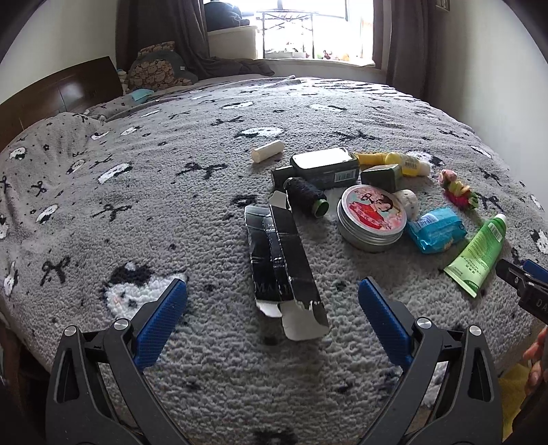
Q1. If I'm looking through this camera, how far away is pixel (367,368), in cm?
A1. ~11 cm

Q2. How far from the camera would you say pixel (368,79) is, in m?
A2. ~1.30 m

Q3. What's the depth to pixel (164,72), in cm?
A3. ~110 cm

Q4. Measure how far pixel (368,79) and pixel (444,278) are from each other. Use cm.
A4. ~176 cm

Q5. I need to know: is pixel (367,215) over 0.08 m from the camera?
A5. yes

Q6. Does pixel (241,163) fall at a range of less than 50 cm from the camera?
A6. yes

